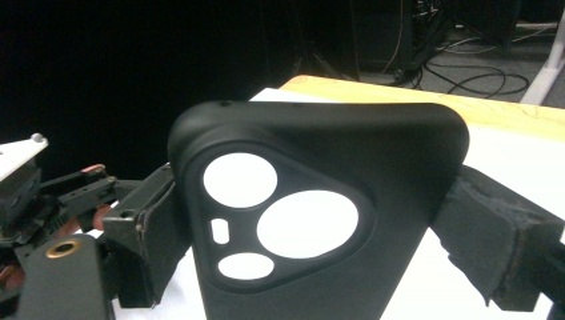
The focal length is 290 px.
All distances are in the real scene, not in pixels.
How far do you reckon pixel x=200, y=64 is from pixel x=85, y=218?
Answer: 100.9 centimeters
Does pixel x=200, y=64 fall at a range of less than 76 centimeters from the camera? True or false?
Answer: false
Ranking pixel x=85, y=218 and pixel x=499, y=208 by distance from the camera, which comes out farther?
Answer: pixel x=85, y=218
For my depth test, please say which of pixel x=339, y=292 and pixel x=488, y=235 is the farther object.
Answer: pixel x=339, y=292
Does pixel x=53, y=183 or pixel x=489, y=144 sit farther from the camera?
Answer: pixel x=489, y=144
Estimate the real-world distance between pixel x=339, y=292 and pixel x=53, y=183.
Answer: 26.9 centimeters
